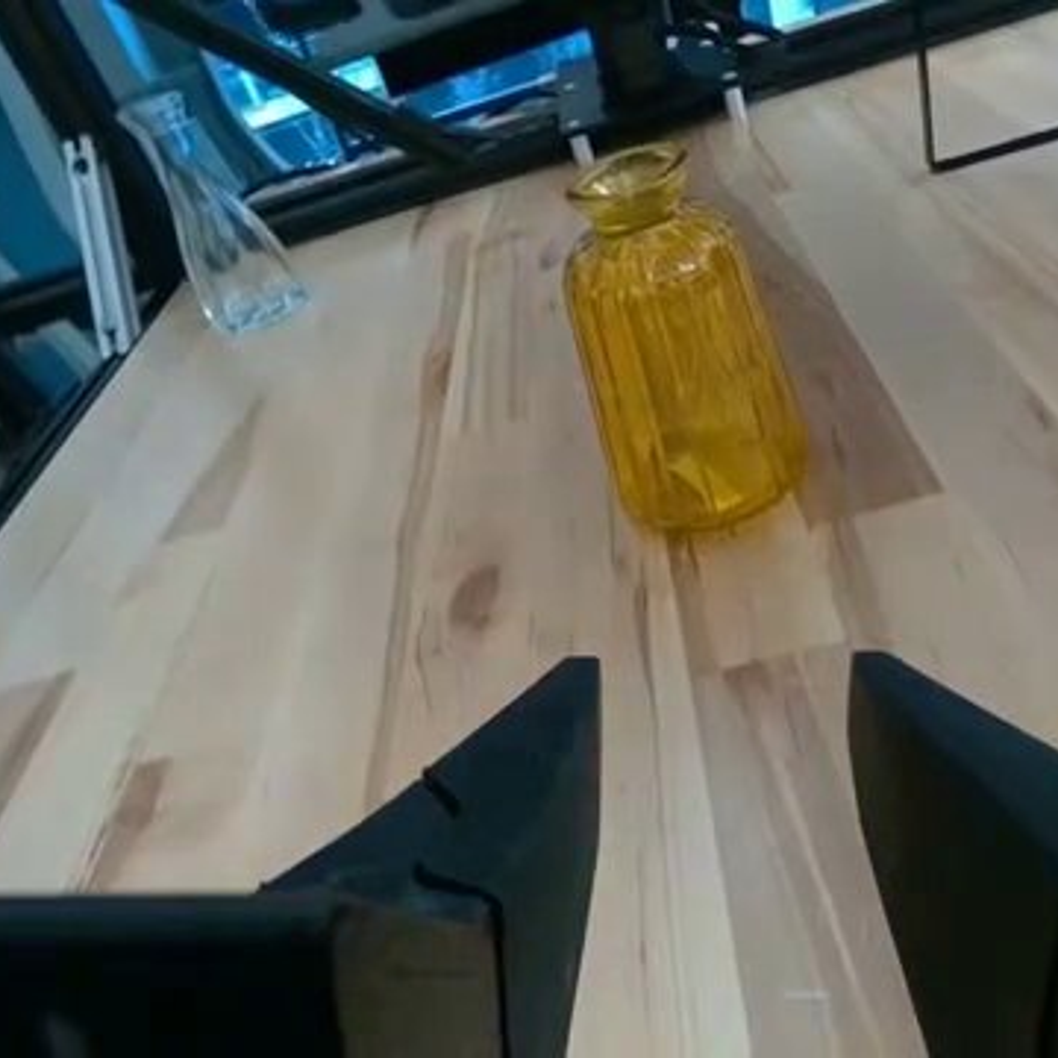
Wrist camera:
### In the real world, how long is the yellow vase located at x=689, y=383?
[a] 7 centimeters [b] 11 centimeters
[b] 11 centimeters

### The yellow vase located at x=689, y=383 is how far from the camera?
[a] 9 centimeters [b] 16 centimeters [c] 5 centimeters [d] 28 centimeters
[d] 28 centimeters

### I'm curious how wide the yellow vase located at x=689, y=383 is.
[a] 6 centimeters [b] 11 centimeters
[a] 6 centimeters

